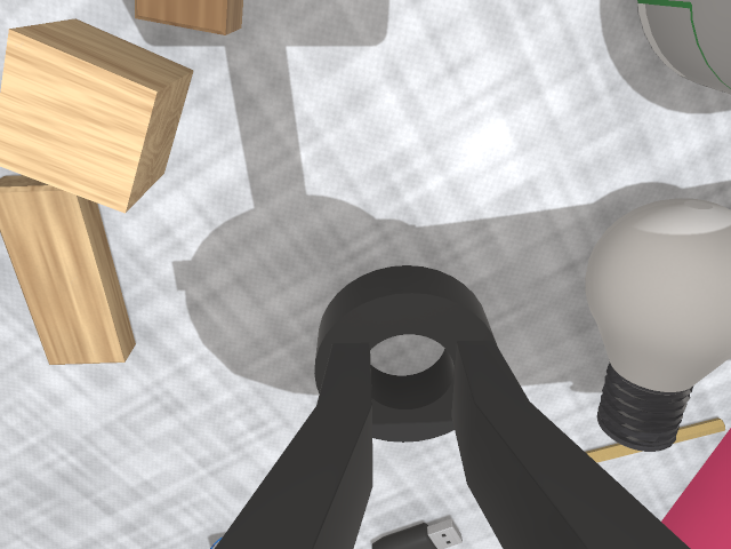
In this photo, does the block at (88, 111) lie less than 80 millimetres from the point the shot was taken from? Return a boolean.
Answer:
false
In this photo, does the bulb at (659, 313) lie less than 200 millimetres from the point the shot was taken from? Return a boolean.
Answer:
true
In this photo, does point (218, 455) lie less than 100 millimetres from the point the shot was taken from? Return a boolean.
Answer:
false
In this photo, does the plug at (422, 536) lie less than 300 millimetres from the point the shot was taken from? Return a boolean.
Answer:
true
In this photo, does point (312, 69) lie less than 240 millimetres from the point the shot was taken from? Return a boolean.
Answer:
true
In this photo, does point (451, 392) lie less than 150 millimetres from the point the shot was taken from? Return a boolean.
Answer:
false
